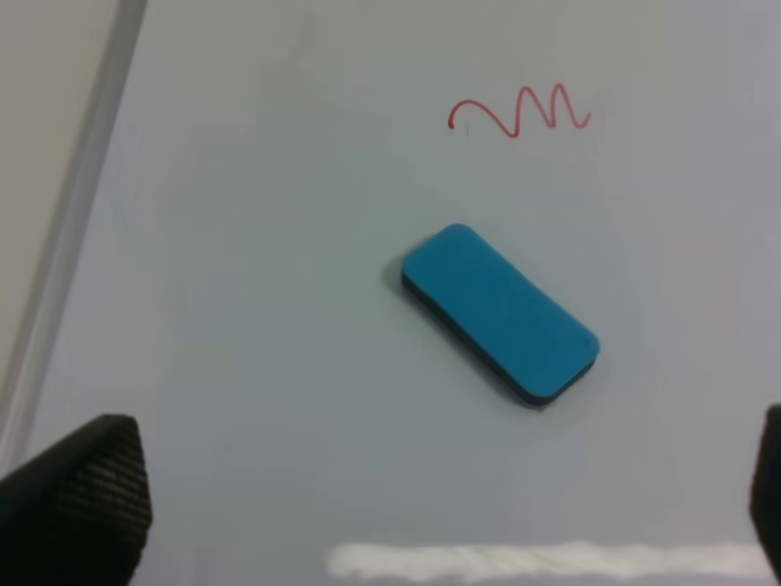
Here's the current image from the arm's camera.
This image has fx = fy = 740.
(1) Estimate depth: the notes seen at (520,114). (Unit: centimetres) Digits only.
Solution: 47.4
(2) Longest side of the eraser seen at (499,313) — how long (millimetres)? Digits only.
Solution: 110
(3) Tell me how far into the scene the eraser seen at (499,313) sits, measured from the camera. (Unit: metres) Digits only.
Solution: 0.381
